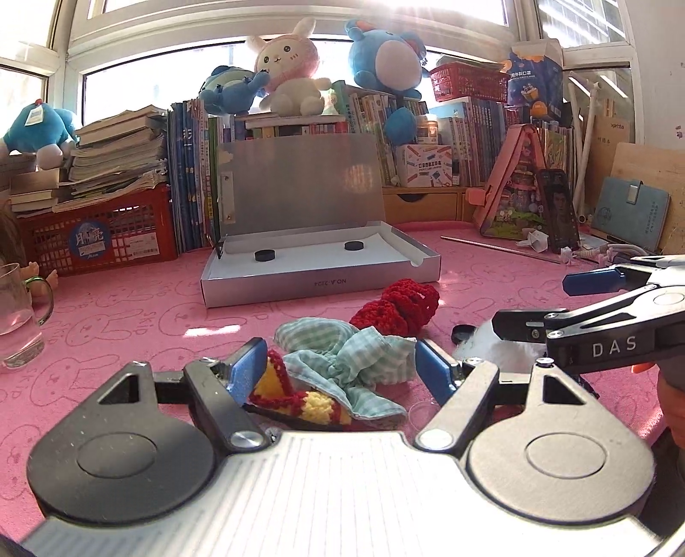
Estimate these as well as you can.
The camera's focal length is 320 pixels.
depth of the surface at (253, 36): 633 mm
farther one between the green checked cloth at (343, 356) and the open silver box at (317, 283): The open silver box
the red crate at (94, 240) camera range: 490 mm
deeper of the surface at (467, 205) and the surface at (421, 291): The surface at (467, 205)
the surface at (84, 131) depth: 419 mm
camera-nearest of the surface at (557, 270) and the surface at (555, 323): The surface at (555, 323)
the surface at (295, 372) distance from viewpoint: 173 mm
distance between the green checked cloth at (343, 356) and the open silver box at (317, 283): 188 mm
